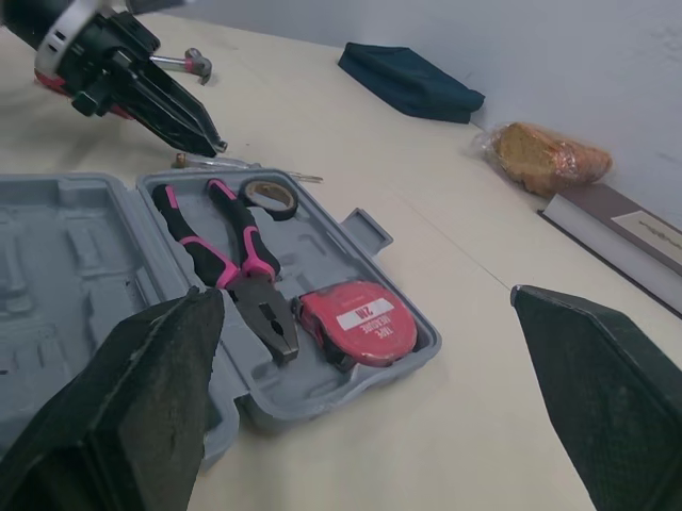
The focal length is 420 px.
1. So is the spot at pixel (110, 171) further from the camera than 20 inches, would you say? True or false?
False
2. How far from the camera would you say the spot at pixel (603, 410) is? Reply in plain English.
The camera is separated from the spot at pixel (603, 410) by 2.6 inches.
3. The spot at pixel (49, 307) — depth? Reply in plain English.
The camera sees the spot at pixel (49, 307) at a depth of 7.6 inches.
4. Given 5 inches, is the spot at pixel (606, 425) nearer the camera than that? True or false?
True
5. Can you see whether the spot at pixel (606, 257) or the spot at pixel (122, 85) is farther from the camera? Reply in plain English.
In this photo, of the spot at pixel (606, 257) and the spot at pixel (122, 85), the more distant one is the spot at pixel (606, 257).
